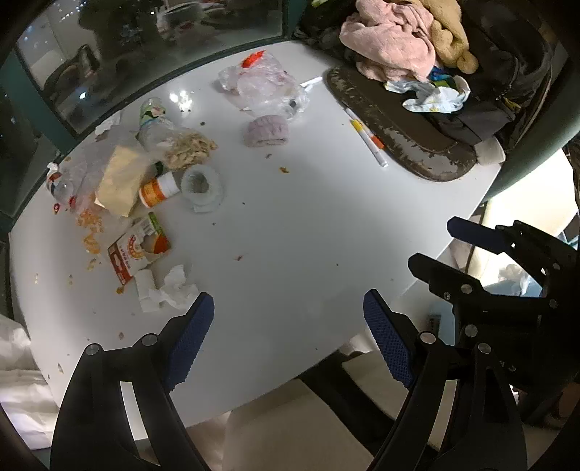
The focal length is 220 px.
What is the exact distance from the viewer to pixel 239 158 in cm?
38.2

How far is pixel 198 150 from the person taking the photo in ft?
1.128

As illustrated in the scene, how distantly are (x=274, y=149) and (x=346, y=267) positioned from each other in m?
0.244

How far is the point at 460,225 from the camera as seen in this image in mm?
140

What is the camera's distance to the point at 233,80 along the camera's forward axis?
37.8cm

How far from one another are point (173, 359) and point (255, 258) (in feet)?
0.850

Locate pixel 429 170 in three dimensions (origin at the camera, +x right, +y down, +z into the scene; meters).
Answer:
(0.269, -0.125, 0.353)

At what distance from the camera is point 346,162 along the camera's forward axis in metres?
0.383

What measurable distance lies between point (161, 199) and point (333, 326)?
0.343 metres

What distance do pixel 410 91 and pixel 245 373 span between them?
66.6 cm

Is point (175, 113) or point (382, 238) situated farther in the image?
point (175, 113)

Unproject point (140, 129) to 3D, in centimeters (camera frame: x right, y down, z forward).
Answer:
(-30.2, -21.5, 34.3)

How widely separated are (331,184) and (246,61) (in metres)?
0.307

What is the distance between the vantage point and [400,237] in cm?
33.7

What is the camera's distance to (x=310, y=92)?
0.457 meters

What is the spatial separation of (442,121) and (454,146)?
0.062 metres

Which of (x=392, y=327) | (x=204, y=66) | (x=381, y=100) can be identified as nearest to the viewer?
(x=392, y=327)

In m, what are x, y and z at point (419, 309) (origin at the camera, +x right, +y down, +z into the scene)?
(0.353, 0.200, 0.503)

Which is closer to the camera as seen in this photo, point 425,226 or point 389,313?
point 389,313

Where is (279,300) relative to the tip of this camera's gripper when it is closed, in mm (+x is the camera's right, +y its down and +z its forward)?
(-12, 57, 173)

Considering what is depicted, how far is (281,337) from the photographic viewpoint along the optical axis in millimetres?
287

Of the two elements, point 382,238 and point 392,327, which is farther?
point 382,238

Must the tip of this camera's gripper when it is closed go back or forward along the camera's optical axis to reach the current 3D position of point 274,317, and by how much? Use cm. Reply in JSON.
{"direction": "forward", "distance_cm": 16.5}

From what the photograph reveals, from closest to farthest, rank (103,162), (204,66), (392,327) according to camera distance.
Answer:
(392,327) < (103,162) < (204,66)

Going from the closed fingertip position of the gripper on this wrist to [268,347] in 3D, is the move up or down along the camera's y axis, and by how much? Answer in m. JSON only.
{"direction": "down", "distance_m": 0.121}

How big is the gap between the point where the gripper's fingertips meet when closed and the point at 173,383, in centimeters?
8.5

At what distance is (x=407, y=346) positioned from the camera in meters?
0.067
